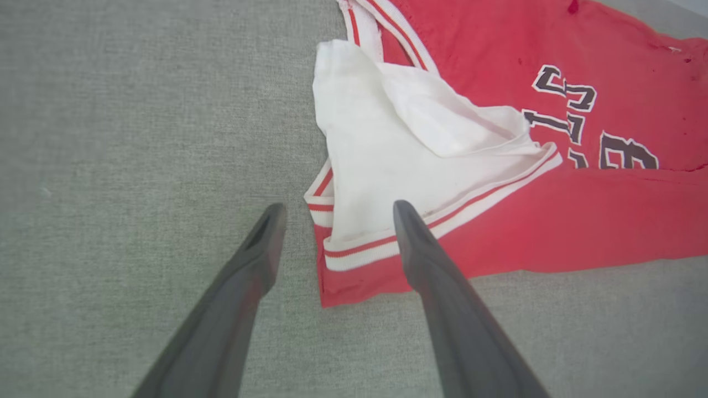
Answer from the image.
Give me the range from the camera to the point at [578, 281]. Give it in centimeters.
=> Depth: 19.8cm.
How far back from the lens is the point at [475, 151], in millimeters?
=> Close to 175mm.
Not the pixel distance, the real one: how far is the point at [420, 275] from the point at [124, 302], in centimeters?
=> About 14.7cm, straight-line.
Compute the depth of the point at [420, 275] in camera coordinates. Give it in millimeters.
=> Roughly 78mm.
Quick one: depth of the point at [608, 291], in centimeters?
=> About 20.5cm from the camera.
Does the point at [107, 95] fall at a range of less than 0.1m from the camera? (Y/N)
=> N
